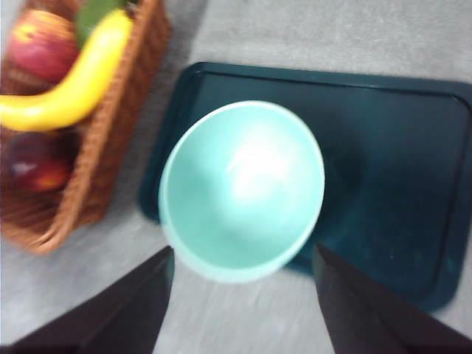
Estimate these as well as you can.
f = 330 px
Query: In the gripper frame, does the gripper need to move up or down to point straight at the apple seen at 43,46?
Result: You'd move up.
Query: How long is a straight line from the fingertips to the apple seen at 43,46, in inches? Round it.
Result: It's 13 in.
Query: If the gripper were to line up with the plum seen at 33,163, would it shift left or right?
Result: Left, that's it.
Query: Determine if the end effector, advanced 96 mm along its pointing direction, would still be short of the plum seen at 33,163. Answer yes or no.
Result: yes
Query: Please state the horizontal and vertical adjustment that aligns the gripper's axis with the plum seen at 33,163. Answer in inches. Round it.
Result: You'd move 8 in left and 1 in down.
